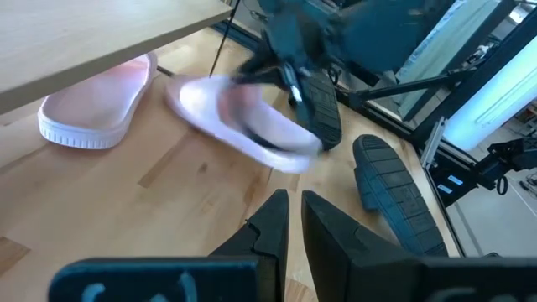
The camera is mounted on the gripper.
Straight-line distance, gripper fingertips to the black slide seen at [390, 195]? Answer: ~31.5 cm
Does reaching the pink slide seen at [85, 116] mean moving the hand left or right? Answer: left
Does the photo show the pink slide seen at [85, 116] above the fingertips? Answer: yes
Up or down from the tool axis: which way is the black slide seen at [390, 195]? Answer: down
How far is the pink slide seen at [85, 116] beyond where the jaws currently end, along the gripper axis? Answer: ~21.2 cm
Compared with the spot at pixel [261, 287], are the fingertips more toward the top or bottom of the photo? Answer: top
